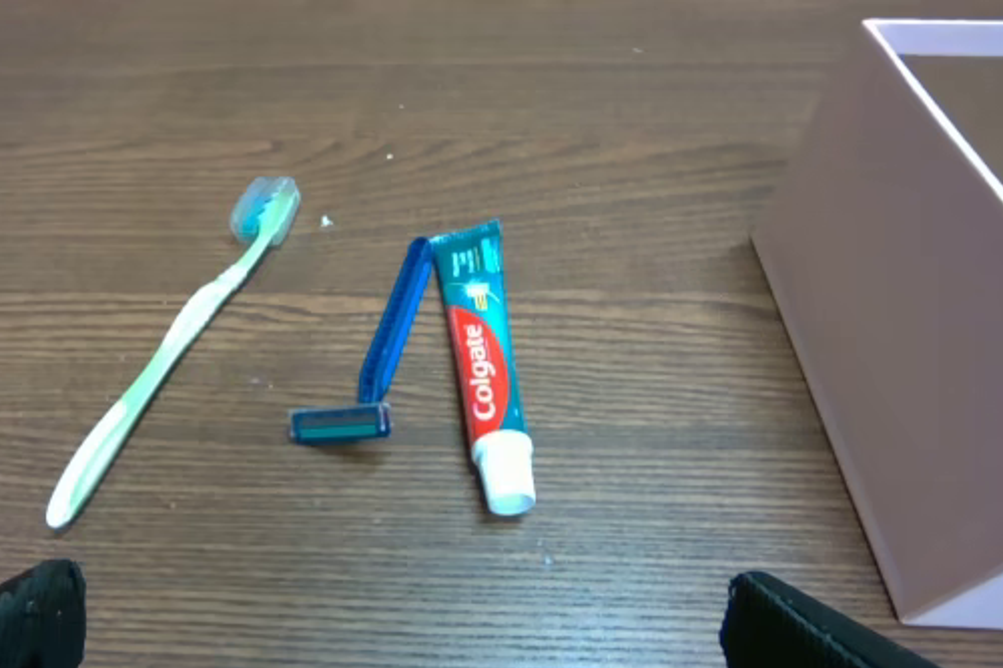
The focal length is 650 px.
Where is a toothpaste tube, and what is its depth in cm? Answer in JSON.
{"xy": [468, 249], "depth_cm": 29.4}
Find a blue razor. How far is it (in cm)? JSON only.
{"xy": [342, 424], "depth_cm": 24.0}
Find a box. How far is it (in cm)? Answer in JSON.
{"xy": [899, 231], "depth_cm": 20.9}
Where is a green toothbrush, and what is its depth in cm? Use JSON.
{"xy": [267, 207], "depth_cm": 31.4}
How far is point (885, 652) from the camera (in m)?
0.07
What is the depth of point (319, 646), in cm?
20.1
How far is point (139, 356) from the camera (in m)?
0.27
